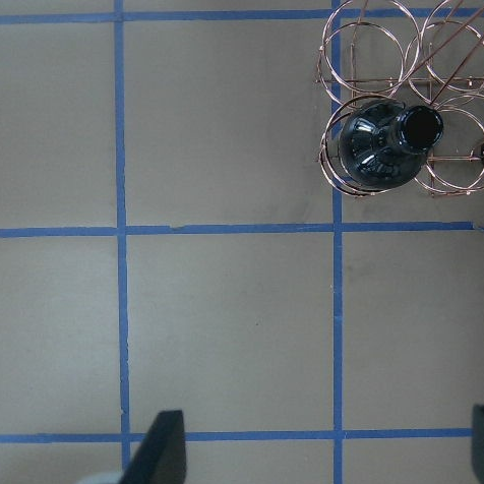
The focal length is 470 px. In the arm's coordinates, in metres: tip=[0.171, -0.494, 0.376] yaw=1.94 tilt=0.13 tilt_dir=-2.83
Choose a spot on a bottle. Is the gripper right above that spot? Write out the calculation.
Bottle: pixel (395, 131)
Spot straight below the gripper: (299, 302)
Offset right in the image ≈ 0.056 m
Offset up in the image ≈ 0.127 m
Image right, in the arm's axes = (cos(yaw), sin(yaw)) = (cos(1.94), sin(1.94)) = (-0.361, 0.933)
Image up, in the arm's axes = (-sin(yaw), cos(yaw)) = (-0.933, -0.361)
Move = offset right × image right + offset up × image up = 0.056 × (-0.361, 0.933) + 0.127 × (-0.933, -0.361) = (-0.139, 0.006) m
Target = tip + move = (0.171, -0.494) + (-0.139, 0.006) = (0.032, -0.488) m
Length of the move = √((-0.139)² + 0.006²) = 0.139 m
Lined up (within 0.02 m)? 0.139 ≥ 0.02, so no
